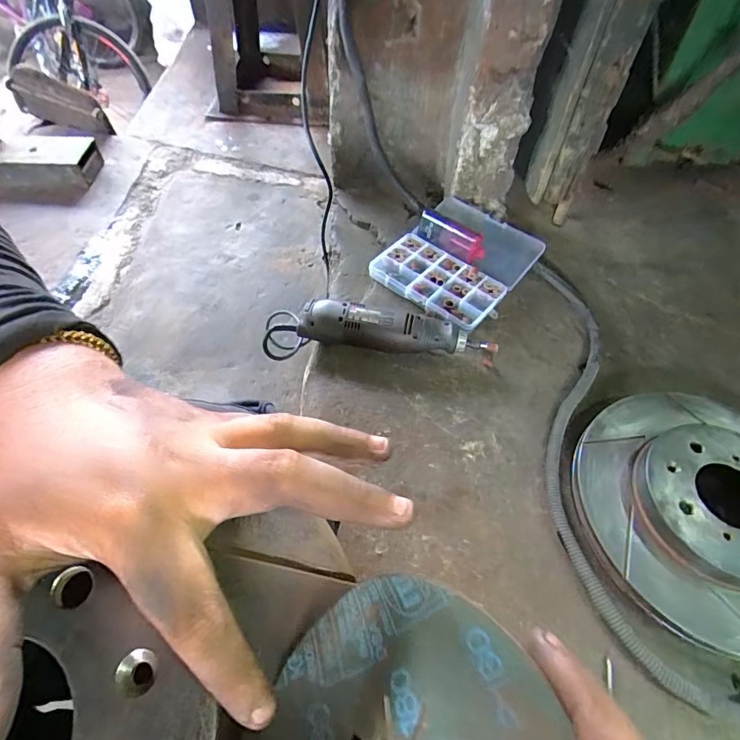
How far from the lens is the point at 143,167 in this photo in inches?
48.06

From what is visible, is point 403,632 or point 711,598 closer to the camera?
point 403,632

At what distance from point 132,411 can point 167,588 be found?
6.8cm

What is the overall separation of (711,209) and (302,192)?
86.4 cm

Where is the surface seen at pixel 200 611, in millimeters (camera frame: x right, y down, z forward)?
(-52, 74, 136)

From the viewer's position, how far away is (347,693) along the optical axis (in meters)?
0.153

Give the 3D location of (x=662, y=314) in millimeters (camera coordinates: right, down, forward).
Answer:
(402, -77, 615)

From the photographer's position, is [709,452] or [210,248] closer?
[709,452]

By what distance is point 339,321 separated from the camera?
53.2cm

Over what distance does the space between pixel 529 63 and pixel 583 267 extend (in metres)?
0.275

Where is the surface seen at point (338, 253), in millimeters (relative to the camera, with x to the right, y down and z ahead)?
(-49, -180, 689)

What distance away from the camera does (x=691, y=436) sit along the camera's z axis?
45.0 cm

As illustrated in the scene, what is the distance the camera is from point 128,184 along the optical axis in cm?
118.3

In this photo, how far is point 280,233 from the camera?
1042 mm

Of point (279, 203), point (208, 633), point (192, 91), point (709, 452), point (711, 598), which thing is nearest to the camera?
point (208, 633)

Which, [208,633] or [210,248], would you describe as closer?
[208,633]

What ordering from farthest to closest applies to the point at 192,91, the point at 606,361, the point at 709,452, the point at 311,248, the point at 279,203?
the point at 192,91 > the point at 279,203 > the point at 311,248 > the point at 606,361 > the point at 709,452

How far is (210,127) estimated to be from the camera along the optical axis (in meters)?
1.348

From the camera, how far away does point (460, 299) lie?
587 mm

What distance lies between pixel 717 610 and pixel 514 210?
23.14 inches

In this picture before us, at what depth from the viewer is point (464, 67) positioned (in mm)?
588

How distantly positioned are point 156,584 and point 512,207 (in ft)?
2.435

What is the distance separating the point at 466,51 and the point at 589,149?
20.7 cm
